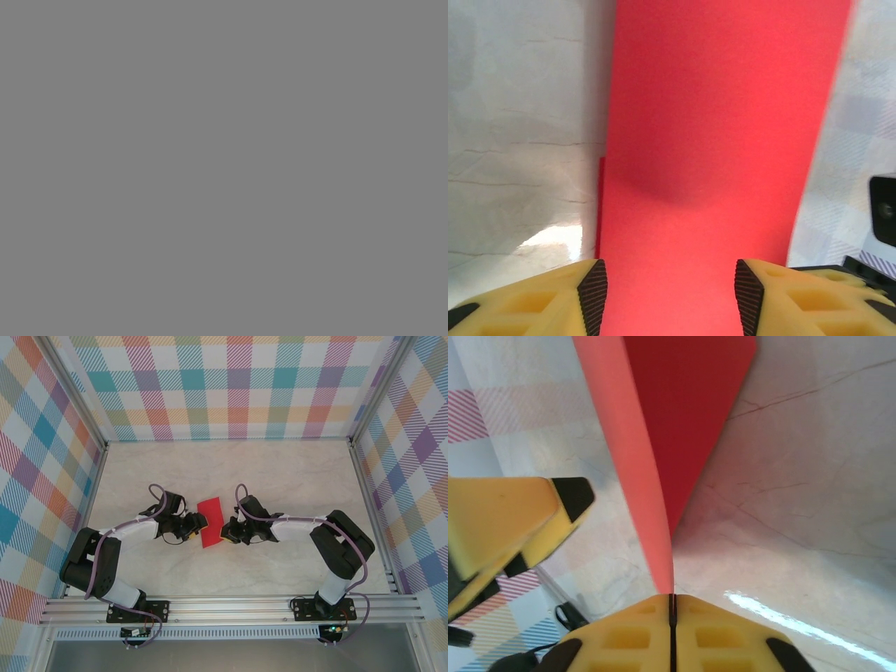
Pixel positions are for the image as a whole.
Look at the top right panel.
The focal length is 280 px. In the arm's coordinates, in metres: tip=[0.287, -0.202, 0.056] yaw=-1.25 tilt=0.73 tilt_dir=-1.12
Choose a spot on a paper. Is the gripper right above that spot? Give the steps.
Paper: pixel (714, 140)
Spot straight below the gripper: (624, 237)
Error right in the image ≈ 0.040 m
Error up in the image ≈ 0.036 m
Image right, in the arm's axes = (cos(yaw), sin(yaw)) = (cos(-1.25), sin(-1.25)) = (0.315, -0.949)
Image up, in the arm's axes = (-sin(yaw), cos(yaw)) = (0.949, 0.315)
Move = error right × image right + error up × image up = 0.040 × (0.315, -0.949) + 0.036 × (0.949, 0.315) = (0.047, -0.027) m
Goal = tip + move = (0.287, -0.202) + (0.047, -0.027) = (0.334, -0.229) m
Length of the move = √(0.047² + (-0.027)²) = 0.054 m
Lined up (within 0.02 m)? 0.054 ≥ 0.02, so no
